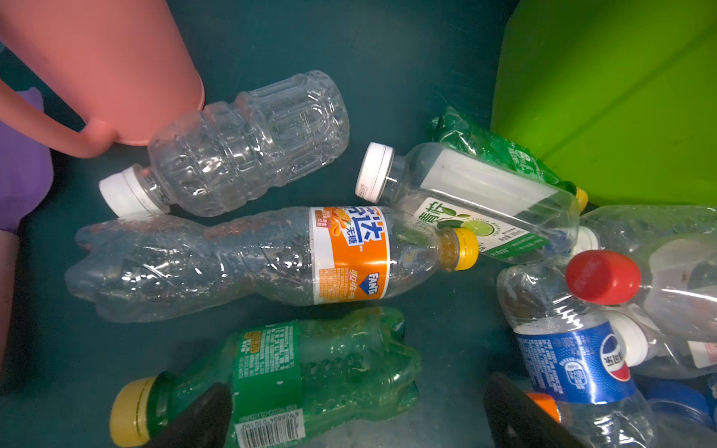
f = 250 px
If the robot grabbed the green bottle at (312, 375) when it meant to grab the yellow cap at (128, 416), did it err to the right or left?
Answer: right
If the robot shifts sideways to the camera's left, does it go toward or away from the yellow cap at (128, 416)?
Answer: toward
